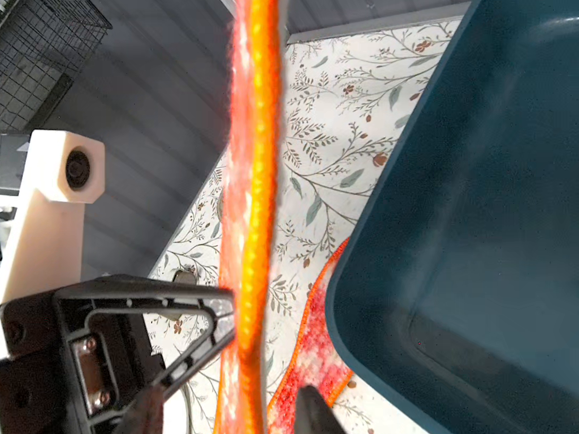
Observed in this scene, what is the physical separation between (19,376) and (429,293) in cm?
28.3

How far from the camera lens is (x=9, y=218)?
0.478 ft

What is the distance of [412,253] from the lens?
1.061 feet

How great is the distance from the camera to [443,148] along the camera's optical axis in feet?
1.086

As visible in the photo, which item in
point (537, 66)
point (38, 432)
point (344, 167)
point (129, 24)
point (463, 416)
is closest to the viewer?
point (38, 432)

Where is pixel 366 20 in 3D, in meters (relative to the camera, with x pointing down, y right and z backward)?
(-0.275, 0.111, -0.549)

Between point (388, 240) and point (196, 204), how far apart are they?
358 millimetres

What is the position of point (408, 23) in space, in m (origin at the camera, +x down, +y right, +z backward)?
(-0.238, 0.151, -0.491)

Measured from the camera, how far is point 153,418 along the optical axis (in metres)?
0.082

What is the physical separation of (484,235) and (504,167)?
57mm

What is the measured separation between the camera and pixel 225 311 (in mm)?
144

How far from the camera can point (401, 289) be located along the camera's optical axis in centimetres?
31.9

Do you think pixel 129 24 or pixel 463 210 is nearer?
pixel 463 210

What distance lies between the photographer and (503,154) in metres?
0.326

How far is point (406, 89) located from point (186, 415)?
0.424m

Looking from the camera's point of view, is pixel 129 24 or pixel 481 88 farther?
pixel 129 24

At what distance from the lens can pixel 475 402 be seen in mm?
266

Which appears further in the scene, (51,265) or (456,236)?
(456,236)

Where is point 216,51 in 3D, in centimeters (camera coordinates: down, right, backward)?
(-27.9, -13.4, -62.1)

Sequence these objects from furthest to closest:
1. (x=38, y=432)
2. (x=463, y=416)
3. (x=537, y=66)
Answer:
(x=537, y=66) → (x=463, y=416) → (x=38, y=432)

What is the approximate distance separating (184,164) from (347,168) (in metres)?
0.332

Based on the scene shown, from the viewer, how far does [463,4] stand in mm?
450

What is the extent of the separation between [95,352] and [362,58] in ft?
1.558
